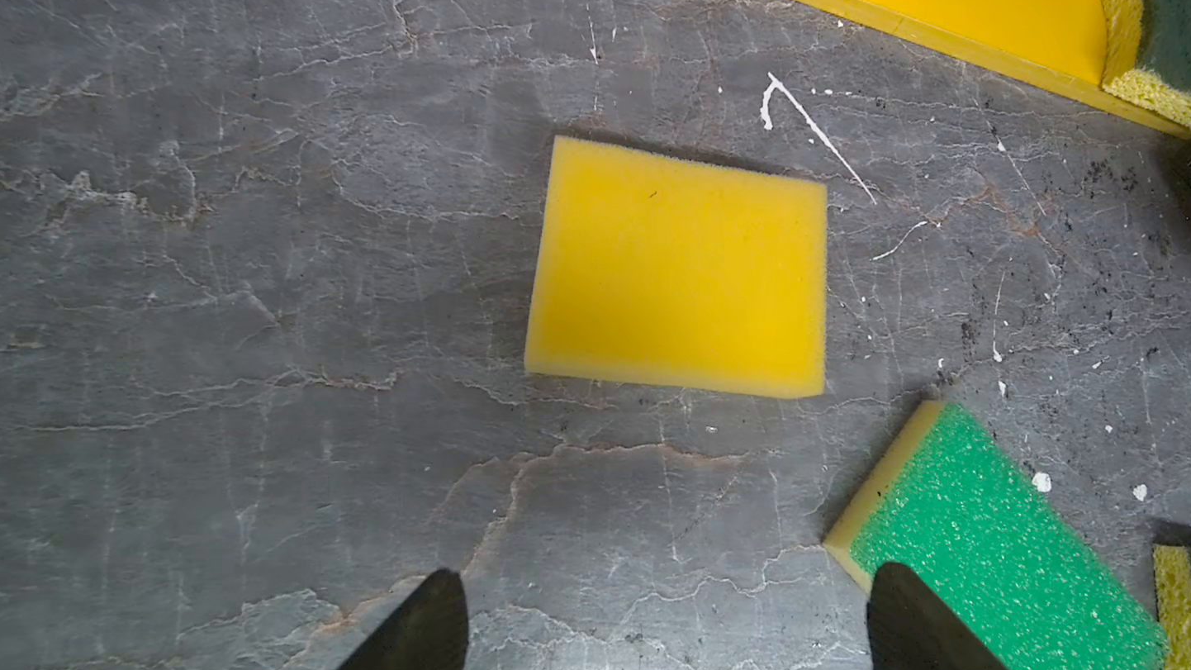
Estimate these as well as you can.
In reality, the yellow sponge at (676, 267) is 9.7cm wide.
